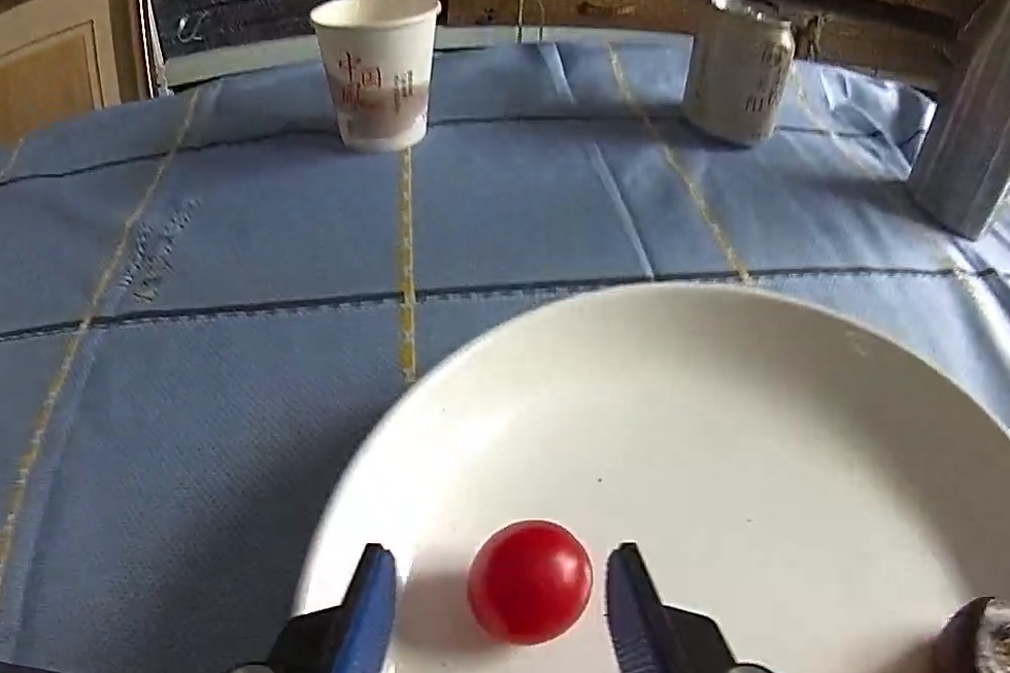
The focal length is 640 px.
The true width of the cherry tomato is 0.032 m.
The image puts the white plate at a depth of 0.203 m.
